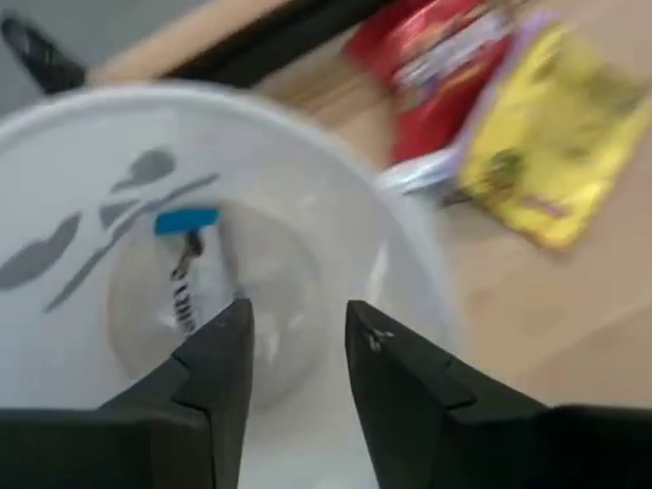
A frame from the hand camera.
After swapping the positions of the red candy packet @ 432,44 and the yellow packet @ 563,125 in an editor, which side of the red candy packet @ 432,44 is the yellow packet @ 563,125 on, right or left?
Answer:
Left.
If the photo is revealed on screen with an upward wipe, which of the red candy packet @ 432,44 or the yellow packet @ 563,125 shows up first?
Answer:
The yellow packet.
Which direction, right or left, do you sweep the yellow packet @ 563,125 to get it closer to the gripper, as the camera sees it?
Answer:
Left.
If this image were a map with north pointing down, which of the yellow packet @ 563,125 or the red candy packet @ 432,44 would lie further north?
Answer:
The yellow packet.
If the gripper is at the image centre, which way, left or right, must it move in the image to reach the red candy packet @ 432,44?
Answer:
Right.
